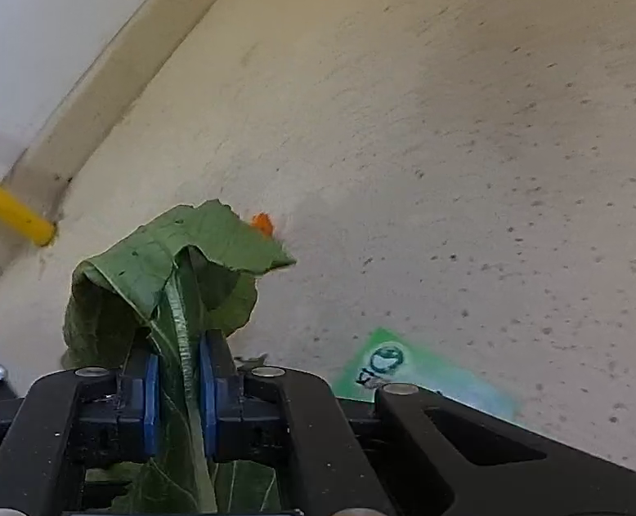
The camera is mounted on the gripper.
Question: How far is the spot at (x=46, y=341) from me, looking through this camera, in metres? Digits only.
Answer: 0.365

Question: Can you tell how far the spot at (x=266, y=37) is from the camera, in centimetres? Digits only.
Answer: 39.3

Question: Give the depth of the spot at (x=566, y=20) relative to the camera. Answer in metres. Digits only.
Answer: 0.259

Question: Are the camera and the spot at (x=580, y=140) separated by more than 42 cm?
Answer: no

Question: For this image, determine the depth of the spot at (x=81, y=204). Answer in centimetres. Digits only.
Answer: 42.5

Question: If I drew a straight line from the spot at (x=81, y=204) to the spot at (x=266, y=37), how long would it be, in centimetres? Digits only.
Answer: 18.3

